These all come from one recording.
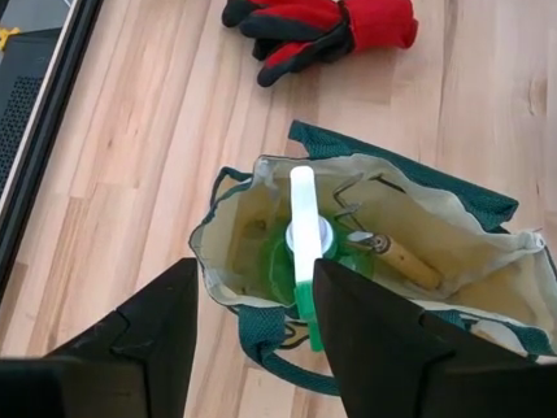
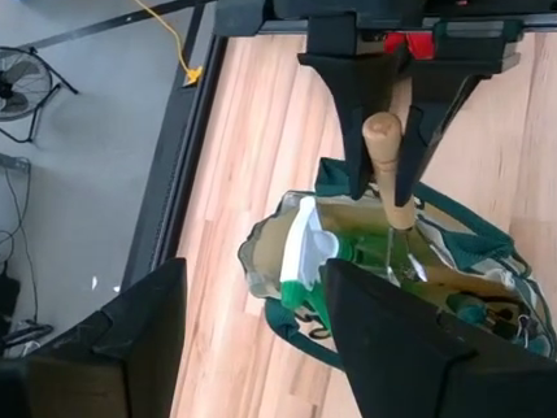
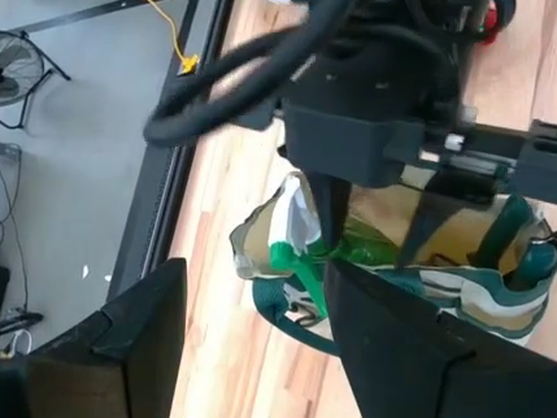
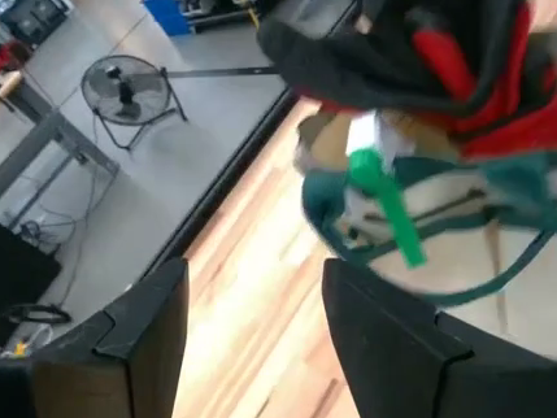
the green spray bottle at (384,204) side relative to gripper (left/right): right
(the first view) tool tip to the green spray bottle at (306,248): 9.8 cm
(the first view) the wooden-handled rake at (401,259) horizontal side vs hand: right
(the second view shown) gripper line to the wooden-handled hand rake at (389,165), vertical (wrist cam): up: 0.6 cm
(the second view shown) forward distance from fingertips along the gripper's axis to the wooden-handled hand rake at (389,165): 9.7 cm
